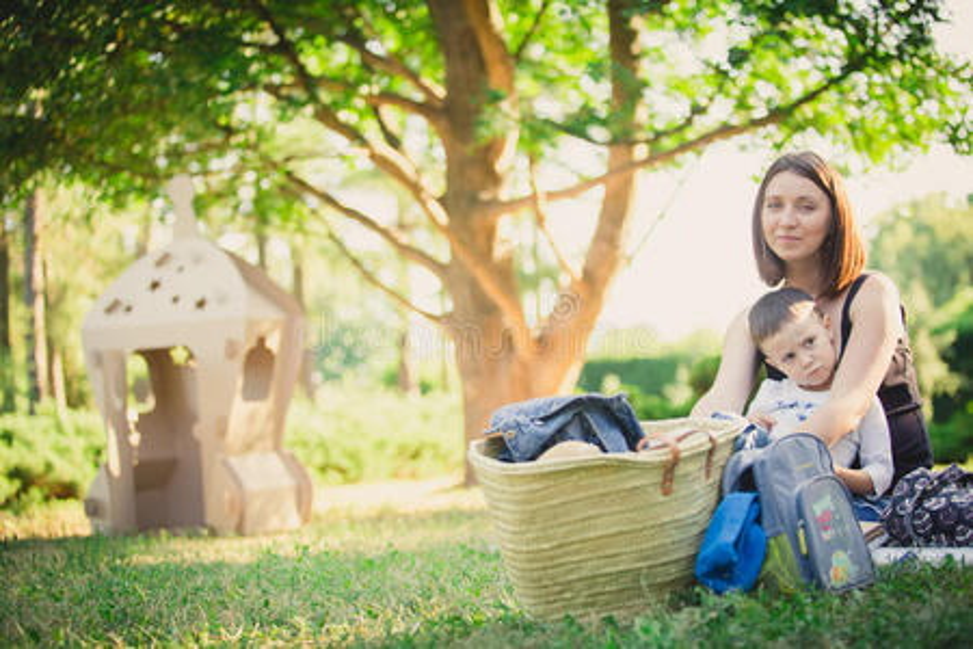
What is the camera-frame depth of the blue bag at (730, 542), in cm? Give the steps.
Edges: (752, 492), (718, 594)
Actual size parallel to the image plane ≈ 29.2 cm
Size in pixels = √((752 - 718)² + (594 - 492)²) = 108 px
Focal length ≈ 890 px
Depth = focal length · actual size / size in pixels = 890 · 29.2 / 108 = 240.6 cm
